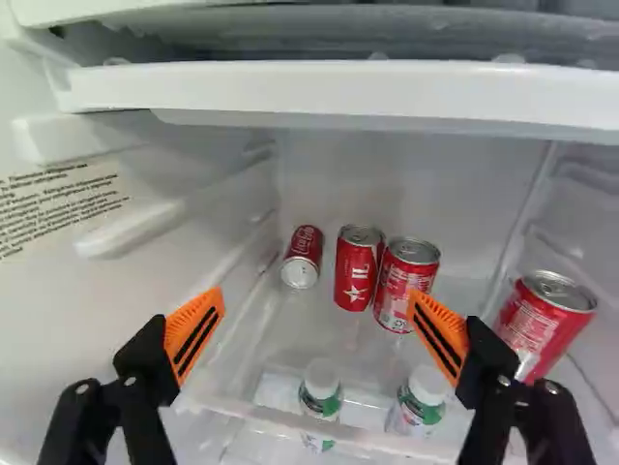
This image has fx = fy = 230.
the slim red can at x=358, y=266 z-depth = 26.2 centimetres
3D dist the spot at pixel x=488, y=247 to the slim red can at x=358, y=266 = 25.0 centimetres
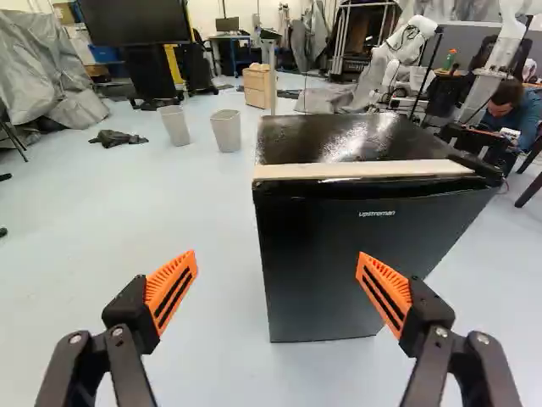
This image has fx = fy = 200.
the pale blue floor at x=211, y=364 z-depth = 80.7 centimetres
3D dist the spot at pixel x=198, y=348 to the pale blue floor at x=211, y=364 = 8.8 centimetres
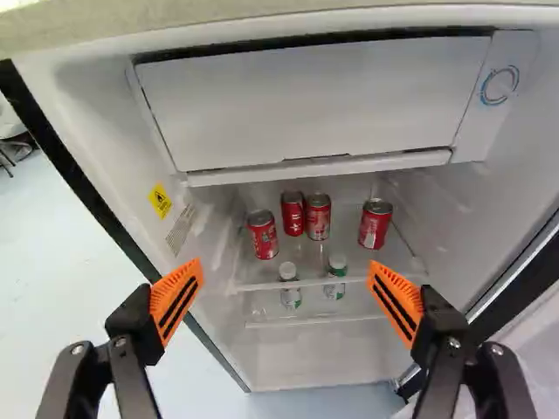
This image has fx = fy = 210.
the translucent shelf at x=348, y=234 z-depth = 55.0 centimetres
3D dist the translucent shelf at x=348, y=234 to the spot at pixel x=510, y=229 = 32.6 centimetres
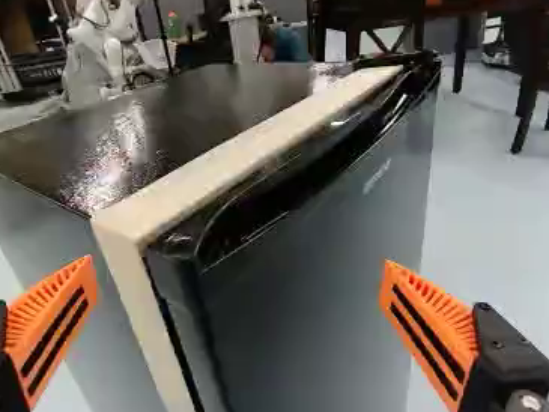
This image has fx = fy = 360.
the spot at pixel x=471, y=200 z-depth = 164.5 centimetres
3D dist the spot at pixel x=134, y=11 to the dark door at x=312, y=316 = 258.4 centimetres
